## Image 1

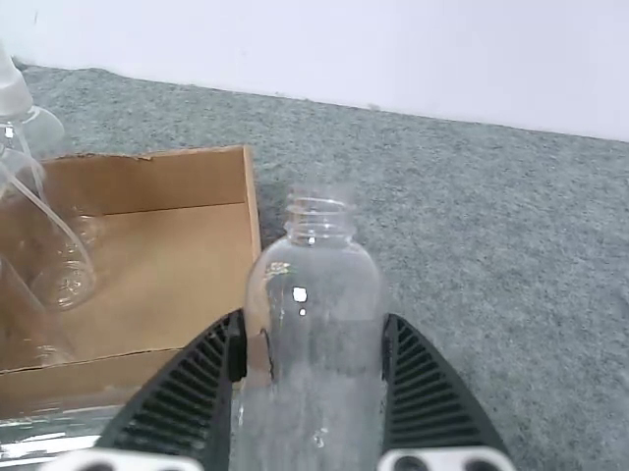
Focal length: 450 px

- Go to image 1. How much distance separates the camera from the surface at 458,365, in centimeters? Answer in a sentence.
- The range from the camera to the surface at 458,365 is 21.0cm.
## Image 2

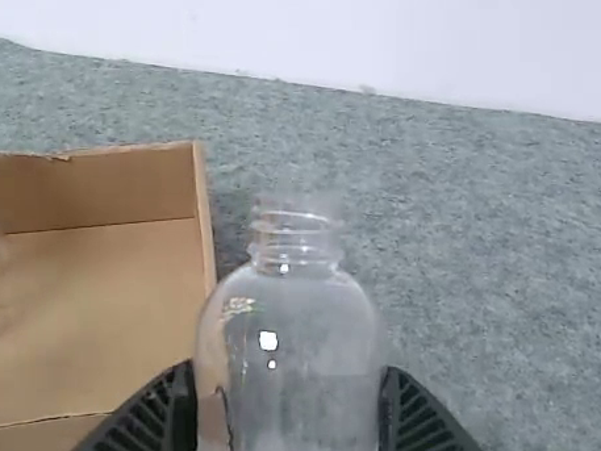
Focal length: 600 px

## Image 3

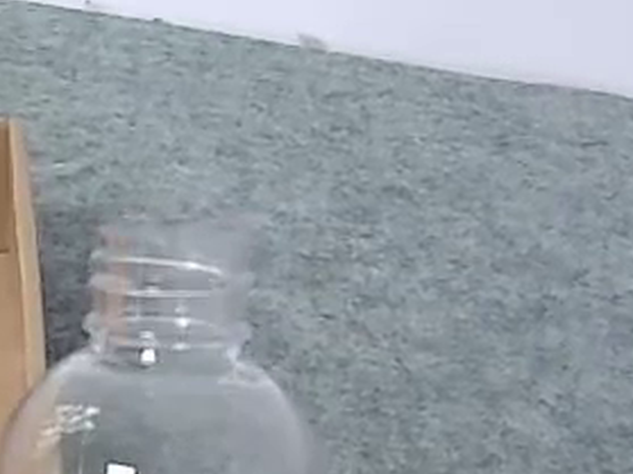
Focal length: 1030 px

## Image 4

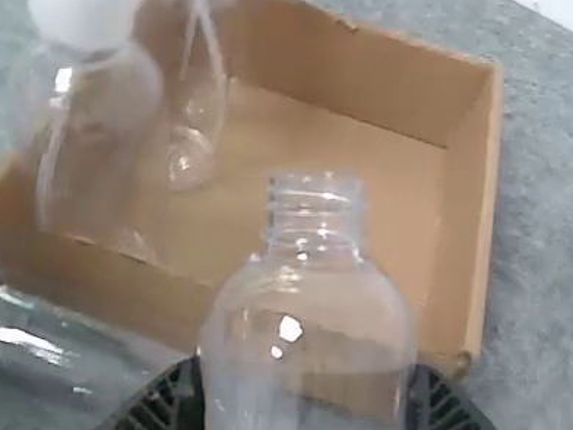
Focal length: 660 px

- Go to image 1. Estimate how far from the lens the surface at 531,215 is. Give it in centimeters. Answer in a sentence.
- The surface at 531,215 sits 26.9cm from the camera.
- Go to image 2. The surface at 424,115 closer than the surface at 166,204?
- Nope
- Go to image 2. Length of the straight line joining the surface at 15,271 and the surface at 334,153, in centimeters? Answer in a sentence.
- From the surface at 15,271 to the surface at 334,153 it is 16.1cm.
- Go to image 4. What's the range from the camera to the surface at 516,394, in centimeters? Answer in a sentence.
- Looking through the camera, the surface at 516,394 is about 23.4cm away.
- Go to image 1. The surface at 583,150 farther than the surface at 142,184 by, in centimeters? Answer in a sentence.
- From the camera, the surface at 583,150 is more distant than the surface at 142,184 by 5.2cm.
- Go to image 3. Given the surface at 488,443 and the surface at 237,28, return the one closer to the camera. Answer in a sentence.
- Between the surface at 237,28 and the surface at 488,443, the nearer to the camera turns out to be the surface at 488,443.
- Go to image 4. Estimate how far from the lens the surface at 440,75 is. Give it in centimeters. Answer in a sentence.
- From the look of it, the surface at 440,75 is 26.8cm from the camera.
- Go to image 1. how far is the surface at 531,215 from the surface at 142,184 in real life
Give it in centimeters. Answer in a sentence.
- Between the surface at 142,184 and the surface at 531,215, the distance is 23.0cm.
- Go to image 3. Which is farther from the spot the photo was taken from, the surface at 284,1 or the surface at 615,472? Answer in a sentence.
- Looking at the surface at 284,1 and the surface at 615,472, the one further back is the surface at 284,1.
